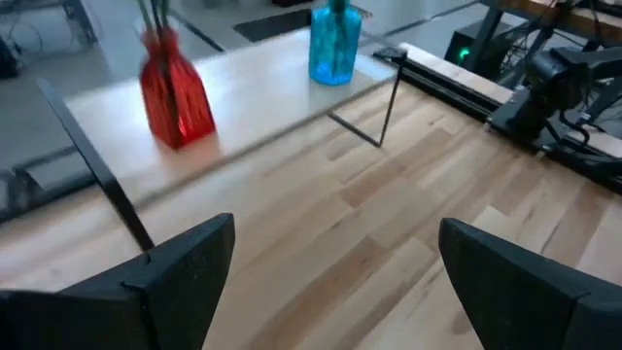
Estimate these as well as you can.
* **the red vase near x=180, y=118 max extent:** 10.3 centimeters
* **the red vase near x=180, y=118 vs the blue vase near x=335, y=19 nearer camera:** The red vase
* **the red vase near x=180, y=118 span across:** 5.8 centimeters
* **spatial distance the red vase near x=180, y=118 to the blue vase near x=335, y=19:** 22.1 centimeters
